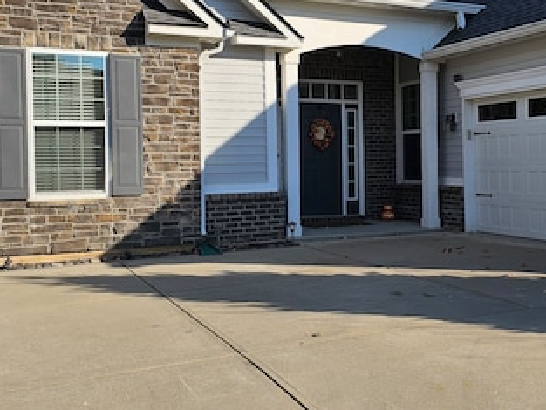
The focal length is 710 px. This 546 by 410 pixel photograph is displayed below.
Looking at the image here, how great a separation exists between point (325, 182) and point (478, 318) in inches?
324

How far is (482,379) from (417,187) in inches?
377

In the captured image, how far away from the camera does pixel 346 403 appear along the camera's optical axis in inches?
168

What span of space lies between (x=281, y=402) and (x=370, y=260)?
5249 millimetres

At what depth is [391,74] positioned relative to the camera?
14567 millimetres

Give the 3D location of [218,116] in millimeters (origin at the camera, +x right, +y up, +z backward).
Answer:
(-799, 1361, -10905)

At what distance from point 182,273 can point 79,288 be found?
1262mm

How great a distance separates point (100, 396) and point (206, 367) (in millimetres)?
752

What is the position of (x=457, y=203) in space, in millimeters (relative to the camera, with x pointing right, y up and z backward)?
(3361, 25, -12538)

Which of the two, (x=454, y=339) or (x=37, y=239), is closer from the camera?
(x=454, y=339)

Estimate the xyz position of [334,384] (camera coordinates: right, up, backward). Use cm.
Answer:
(40, -115, -459)

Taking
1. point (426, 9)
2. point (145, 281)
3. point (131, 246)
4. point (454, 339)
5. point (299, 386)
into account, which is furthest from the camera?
point (426, 9)

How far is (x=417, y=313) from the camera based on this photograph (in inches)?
251

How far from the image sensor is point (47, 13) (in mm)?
9627

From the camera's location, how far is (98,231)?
9976 mm

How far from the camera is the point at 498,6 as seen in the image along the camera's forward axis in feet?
39.4

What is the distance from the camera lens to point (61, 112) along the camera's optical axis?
31.8 feet

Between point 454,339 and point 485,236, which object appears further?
point 485,236

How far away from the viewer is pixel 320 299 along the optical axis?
712 cm

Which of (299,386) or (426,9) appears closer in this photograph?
(299,386)

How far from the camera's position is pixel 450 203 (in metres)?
12.7

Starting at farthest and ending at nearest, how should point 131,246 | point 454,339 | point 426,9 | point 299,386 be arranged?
1. point 426,9
2. point 131,246
3. point 454,339
4. point 299,386

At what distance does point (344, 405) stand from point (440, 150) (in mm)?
9476
